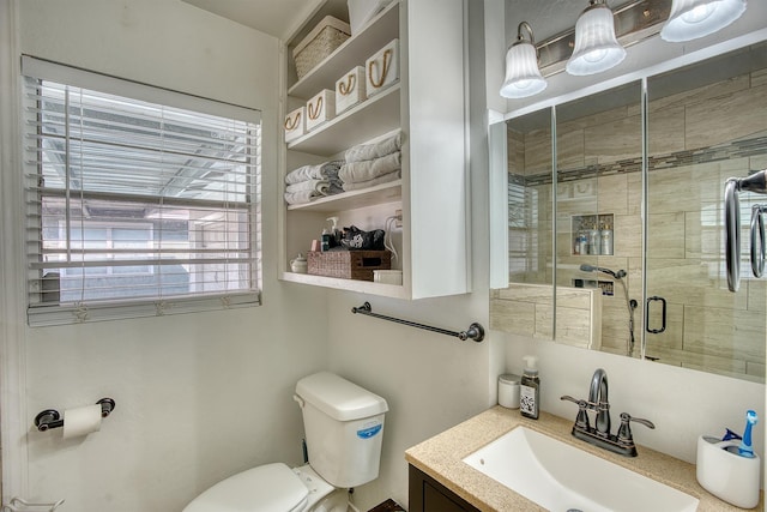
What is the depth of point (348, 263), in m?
1.300
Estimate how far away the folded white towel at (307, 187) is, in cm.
146.7
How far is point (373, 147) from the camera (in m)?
1.150
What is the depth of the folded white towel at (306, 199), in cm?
155.2
